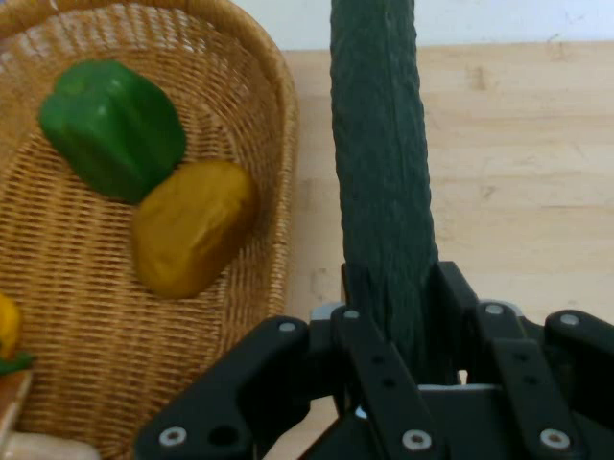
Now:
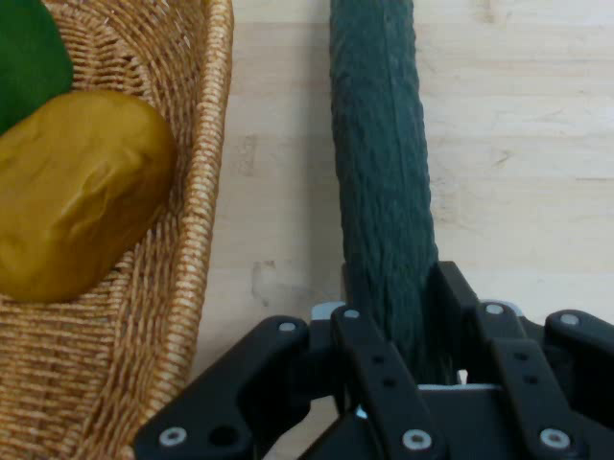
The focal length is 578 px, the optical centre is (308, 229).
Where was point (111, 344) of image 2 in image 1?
[220, 325]
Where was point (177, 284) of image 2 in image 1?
[272, 285]
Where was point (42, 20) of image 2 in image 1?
[167, 109]
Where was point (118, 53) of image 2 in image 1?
[213, 124]
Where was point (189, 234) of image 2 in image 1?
[277, 255]
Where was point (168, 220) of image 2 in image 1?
[254, 242]
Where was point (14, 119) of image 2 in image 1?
[153, 177]
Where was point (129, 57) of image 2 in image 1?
[220, 127]
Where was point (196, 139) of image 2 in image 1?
[278, 193]
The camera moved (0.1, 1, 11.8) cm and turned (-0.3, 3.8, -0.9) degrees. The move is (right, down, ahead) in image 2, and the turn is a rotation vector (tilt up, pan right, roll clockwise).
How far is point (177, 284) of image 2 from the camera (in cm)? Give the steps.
Same point in image 1: (272, 285)
Lens distortion: small
Corrected for the turn = (272, 285) rotated by (0.3, -3.8, 0.9) degrees = (232, 281)
Disparity in x = 232 - 177 = 55 px
Pixels from centre = 232 - 308 = -76 px
Depth = (focal length * move right - pixels from centre * move ahead) / disparity = (578 * 0.1 - (-76) * 11.8) / 55 = (57.8 - (-896.8)) / 55 = 954.6 / 55 = 17.4 cm
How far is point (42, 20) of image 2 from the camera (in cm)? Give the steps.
Same point in image 1: (167, 109)
Lens distortion: small
Corrected for the turn = (167, 109) rotated by (0.3, -3.8, 0.9) degrees = (127, 101)
Disparity in x = 127 - 42 = 85 px
Pixels from centre = 127 - 308 = -181 px
Depth = (focal length * move right - pixels from centre * move ahead) / disparity = (578 * 0.1 - (-181) * 11.8) / 85 = (57.8 - (-2135.8)) / 85 = 2193.6 / 85 = 25.8 cm
